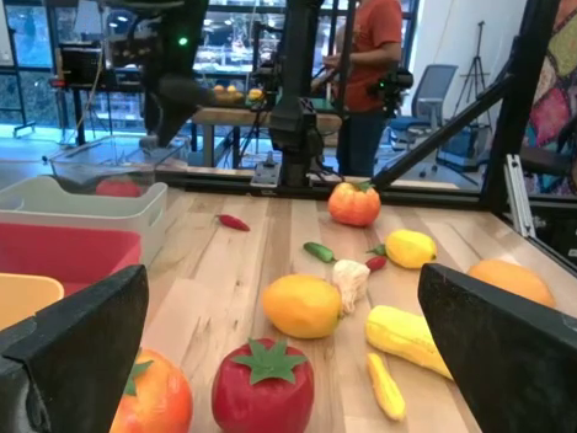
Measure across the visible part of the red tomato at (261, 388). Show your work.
Actual span: about 6.2 cm
Endpoints: (213, 388), (313, 388)
Apparent span = 313 - 213 = 100 px
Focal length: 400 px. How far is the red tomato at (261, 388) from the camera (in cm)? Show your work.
Distance from the camera = focal length * actual span / apparent span = 400 * 6.2 / 100 = 24.8 cm
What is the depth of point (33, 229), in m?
0.421
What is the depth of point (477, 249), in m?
0.571
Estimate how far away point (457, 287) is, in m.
0.090
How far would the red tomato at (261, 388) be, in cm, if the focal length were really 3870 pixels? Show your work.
Distance from the camera = focal length * actual span / apparent span = 3870 * 6.2 / 100 = 239.9 cm
